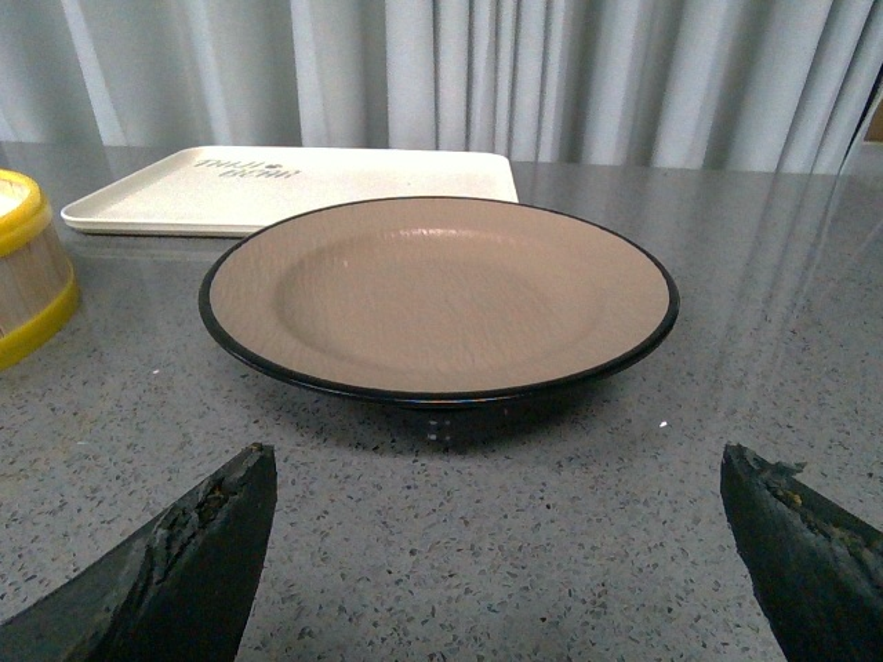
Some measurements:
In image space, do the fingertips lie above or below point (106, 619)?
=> Above
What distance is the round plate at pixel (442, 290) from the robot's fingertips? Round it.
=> About 9 in
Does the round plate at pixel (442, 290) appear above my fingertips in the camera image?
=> Yes
